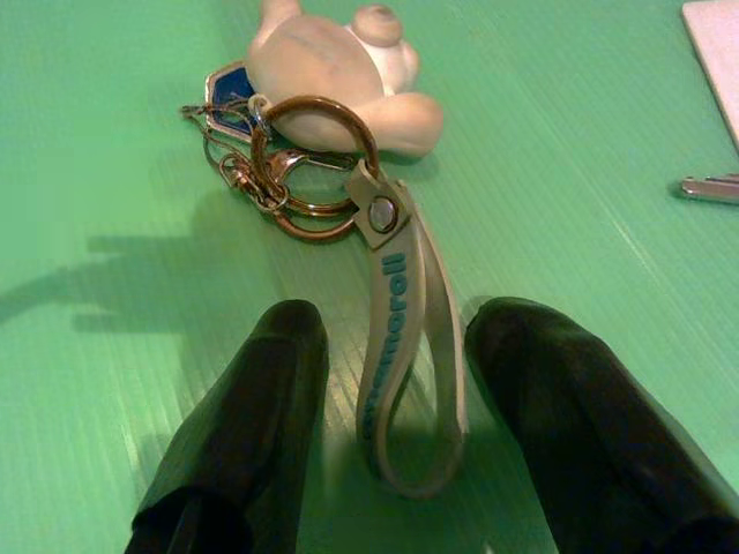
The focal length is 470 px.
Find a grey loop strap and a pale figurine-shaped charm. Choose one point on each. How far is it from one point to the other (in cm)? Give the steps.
Grey loop strap: pixel (411, 289), depth ≈ 9.5 cm
Pale figurine-shaped charm: pixel (360, 64), depth ≈ 11.5 cm
Offset across the image ≈ 5.6 cm
Depth offset = 11.5 − 9.5 = 2.0 cm
Distance = √(offset across the image² + depth offset²) = √(5.6² + 2.0²) = 5.9 cm
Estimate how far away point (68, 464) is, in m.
0.096
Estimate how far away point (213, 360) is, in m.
0.104
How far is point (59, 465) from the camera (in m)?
0.096
